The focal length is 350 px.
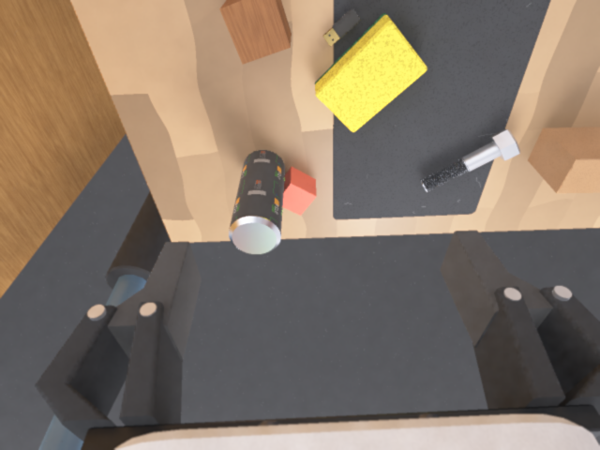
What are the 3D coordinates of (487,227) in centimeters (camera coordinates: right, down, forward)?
(28.0, 0.3, 52.7)

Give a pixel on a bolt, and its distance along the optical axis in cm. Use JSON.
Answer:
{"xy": [476, 158], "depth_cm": 42.2}

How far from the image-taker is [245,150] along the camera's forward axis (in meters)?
0.442

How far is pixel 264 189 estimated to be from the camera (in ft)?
1.236

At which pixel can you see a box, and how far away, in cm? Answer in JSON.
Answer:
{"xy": [568, 158], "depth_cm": 37.9}

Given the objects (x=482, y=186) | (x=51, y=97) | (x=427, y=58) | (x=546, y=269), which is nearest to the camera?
(x=427, y=58)

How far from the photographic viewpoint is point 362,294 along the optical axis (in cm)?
194.1

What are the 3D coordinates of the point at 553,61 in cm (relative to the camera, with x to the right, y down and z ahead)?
(26.4, -17.1, 36.9)

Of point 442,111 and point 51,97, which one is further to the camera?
point 51,97

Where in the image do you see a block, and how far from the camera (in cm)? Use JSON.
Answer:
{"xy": [257, 27], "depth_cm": 30.7}

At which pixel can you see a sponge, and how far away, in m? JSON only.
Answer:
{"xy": [369, 74], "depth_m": 0.347}

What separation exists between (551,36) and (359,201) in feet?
0.881

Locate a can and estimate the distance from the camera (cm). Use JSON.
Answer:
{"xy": [259, 203], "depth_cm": 35.8}

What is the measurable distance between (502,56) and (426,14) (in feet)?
0.316

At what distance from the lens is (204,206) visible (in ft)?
1.649

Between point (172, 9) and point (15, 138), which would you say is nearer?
point (172, 9)

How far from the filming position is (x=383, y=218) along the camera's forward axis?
1.696ft

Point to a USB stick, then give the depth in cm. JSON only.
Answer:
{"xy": [341, 27], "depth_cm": 34.1}

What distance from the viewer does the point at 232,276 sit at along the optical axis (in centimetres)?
183.7

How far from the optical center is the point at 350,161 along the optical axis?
0.451m

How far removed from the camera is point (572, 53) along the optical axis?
0.364m

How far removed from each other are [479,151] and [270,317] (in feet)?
5.992

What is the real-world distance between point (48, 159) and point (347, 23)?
0.551 meters
